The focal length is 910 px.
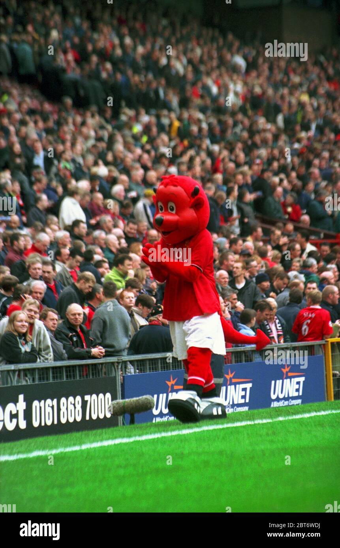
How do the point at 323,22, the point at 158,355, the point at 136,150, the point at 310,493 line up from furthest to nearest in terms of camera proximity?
the point at 323,22 → the point at 136,150 → the point at 158,355 → the point at 310,493

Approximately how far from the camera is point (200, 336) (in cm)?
813

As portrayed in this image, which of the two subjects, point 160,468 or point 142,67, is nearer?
point 160,468

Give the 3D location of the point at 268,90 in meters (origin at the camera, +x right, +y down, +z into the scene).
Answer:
(2.73, -5.09, 25.34)

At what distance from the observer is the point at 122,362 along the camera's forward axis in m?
9.55

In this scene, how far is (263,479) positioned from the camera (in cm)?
586

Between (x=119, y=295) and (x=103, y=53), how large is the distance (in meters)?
11.1

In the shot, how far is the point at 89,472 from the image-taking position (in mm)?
6090

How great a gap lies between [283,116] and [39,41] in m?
8.39

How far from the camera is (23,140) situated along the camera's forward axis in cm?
1495

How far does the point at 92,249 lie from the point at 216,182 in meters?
5.55

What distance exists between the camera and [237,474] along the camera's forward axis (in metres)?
5.96

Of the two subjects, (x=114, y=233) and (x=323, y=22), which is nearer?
(x=114, y=233)

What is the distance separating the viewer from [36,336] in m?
9.16

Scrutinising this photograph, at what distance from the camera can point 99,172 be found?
1540 centimetres

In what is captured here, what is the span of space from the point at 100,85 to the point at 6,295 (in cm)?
1024

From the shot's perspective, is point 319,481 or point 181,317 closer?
point 319,481

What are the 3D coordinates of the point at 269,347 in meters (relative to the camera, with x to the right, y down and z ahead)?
(1.21, 0.90, 11.11)

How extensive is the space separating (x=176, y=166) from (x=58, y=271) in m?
6.48

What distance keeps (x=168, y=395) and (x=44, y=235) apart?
2.87 meters

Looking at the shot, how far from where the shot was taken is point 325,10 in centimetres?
3284

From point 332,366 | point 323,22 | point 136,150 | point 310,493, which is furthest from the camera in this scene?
point 323,22

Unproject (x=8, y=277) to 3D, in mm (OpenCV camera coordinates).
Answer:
(-1754, 41, 9898)
